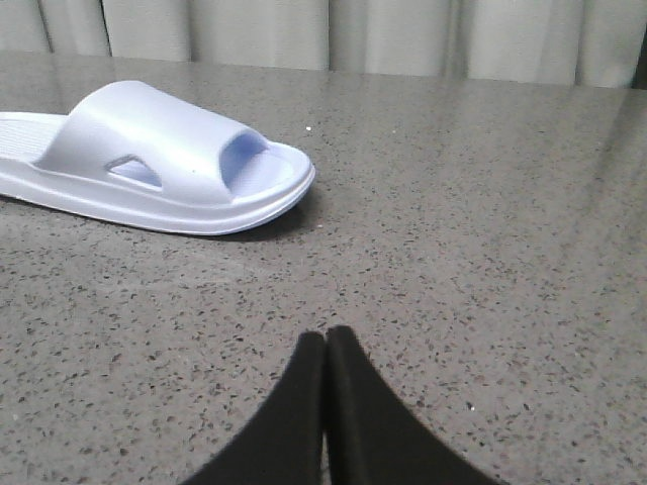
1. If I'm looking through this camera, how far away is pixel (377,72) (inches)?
23.5
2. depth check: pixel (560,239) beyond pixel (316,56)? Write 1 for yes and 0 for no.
0
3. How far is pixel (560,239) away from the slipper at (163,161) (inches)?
8.8
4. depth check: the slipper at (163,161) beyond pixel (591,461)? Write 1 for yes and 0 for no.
1
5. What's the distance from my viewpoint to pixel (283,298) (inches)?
8.9
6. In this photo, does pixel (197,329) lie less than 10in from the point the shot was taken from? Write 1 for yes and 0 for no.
1
